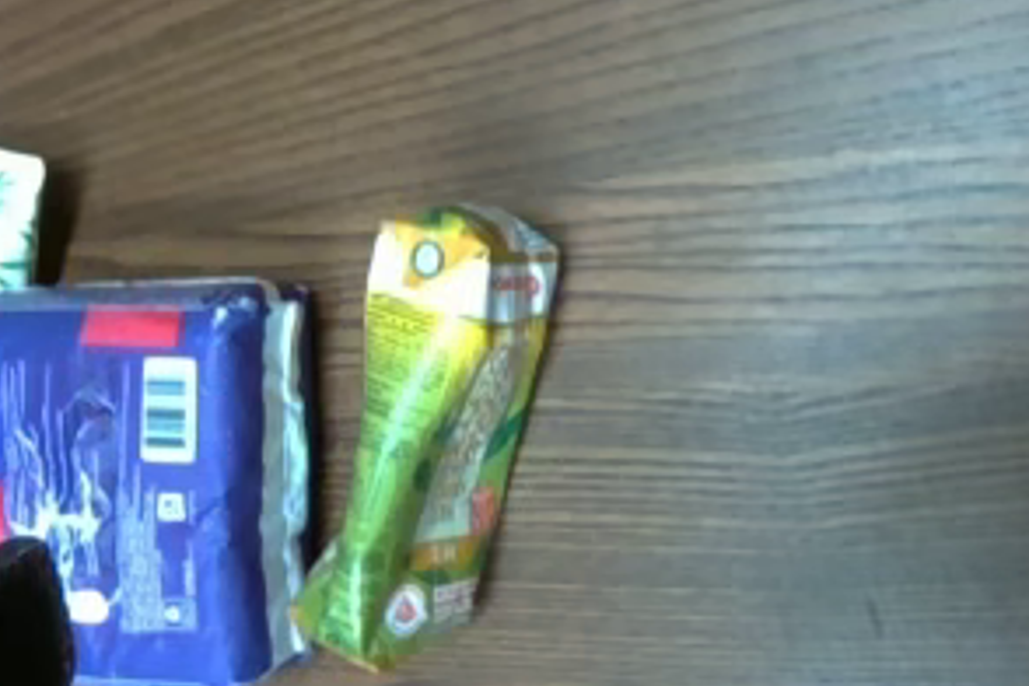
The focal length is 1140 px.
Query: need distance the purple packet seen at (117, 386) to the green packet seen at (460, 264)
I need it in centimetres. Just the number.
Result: 13.0
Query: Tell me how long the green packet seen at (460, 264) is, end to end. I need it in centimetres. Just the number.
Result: 14.4
